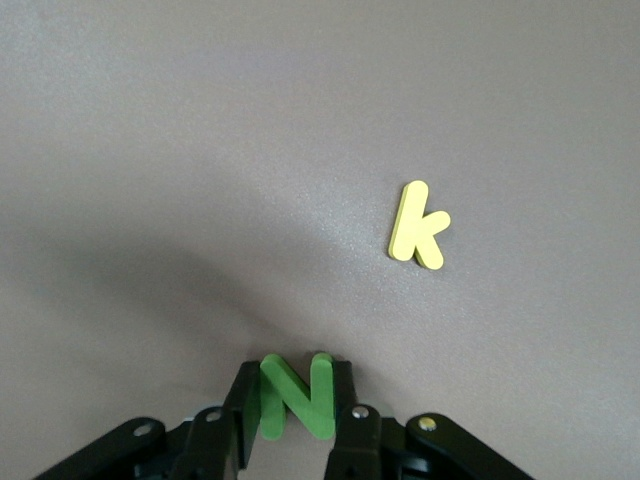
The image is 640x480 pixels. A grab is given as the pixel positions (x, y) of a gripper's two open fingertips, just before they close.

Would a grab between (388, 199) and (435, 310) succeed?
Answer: No

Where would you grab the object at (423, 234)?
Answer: [[368, 212], [466, 239]]

